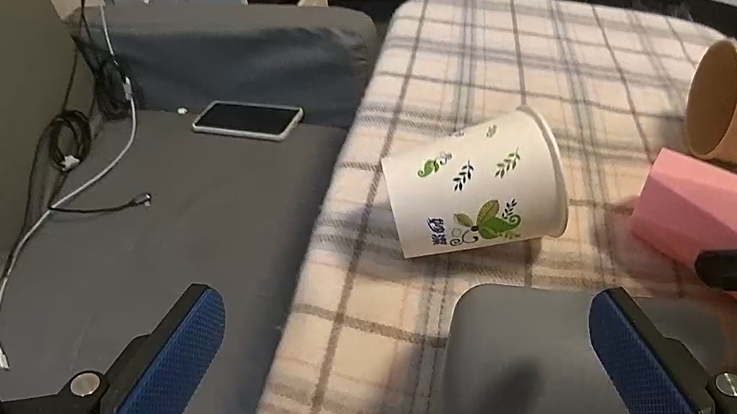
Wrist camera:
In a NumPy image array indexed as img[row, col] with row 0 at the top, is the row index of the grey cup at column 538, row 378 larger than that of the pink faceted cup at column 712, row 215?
yes
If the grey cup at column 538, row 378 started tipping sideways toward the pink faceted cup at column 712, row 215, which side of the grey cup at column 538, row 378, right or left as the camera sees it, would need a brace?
right
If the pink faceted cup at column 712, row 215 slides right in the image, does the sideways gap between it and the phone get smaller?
no
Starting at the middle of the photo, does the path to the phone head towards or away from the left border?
towards
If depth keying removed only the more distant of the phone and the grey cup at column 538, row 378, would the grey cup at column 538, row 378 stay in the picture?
yes
